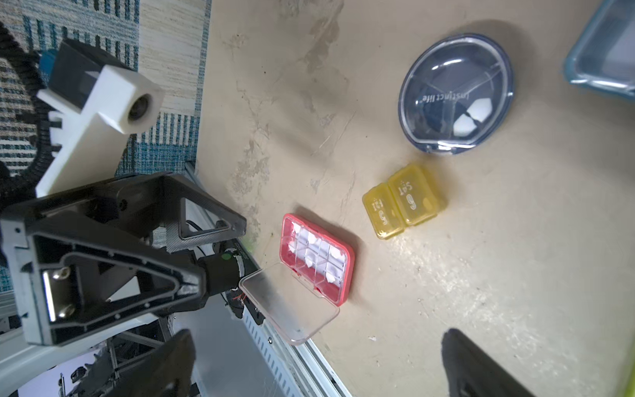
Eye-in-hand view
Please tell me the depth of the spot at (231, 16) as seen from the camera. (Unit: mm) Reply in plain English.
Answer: Estimated at 426 mm.
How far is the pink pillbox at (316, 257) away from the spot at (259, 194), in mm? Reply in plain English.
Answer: Just about 153 mm.
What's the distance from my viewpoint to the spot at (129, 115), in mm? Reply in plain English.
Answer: 162 mm from the camera.
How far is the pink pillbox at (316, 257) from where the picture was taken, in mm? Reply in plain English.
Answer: 302 mm, roughly.
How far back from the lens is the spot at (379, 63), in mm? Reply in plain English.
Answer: Somewhere near 236 mm.
